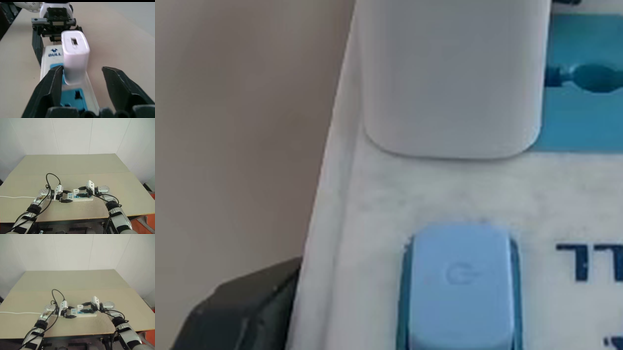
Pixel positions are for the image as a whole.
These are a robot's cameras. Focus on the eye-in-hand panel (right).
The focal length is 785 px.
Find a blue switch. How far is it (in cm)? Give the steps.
Pixel: (459, 305)
Endpoints: (406, 300), (515, 300)
Apparent span = 515 - 406 = 109 px
Actual span ≈ 1.2 cm
Depth = focal length × actual span / apparent span = 785 × 1.2 / 109 = 8.6 cm
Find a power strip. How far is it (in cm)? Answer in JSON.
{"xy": [538, 319], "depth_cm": 8.5}
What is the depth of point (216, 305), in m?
0.083
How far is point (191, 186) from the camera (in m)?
0.140
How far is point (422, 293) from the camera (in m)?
0.083
